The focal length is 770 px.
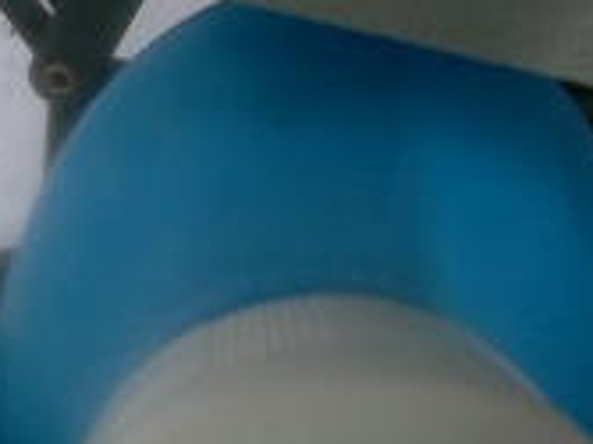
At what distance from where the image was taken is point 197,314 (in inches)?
3.06

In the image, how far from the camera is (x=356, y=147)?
8.4cm

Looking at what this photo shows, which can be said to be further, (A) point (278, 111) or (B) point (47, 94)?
(B) point (47, 94)

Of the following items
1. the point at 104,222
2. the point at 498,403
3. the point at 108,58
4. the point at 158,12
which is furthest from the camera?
the point at 158,12

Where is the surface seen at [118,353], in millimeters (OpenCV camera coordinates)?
(-19, 14, 79)

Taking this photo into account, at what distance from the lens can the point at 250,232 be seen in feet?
0.263

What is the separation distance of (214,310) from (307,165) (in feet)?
0.060

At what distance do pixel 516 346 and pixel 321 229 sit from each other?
0.024 metres

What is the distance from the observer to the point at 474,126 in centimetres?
8.8

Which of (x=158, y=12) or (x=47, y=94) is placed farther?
(x=158, y=12)

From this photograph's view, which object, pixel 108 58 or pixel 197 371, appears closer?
pixel 197 371

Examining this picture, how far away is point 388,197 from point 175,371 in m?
0.029

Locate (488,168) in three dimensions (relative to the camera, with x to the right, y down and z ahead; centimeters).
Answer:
(2.0, -0.6, 8.8)

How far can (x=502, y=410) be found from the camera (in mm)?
62

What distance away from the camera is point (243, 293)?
0.078 metres

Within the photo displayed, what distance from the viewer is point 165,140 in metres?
0.085

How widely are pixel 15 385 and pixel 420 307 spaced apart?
0.152 ft

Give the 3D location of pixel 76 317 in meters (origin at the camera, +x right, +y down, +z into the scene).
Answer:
(-0.024, 0.011, 0.082)

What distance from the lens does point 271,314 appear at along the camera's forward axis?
0.074 meters

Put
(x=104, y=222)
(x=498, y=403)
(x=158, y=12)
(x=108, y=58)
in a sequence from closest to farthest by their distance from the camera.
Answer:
(x=498, y=403)
(x=104, y=222)
(x=108, y=58)
(x=158, y=12)

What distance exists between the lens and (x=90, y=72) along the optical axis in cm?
12.0
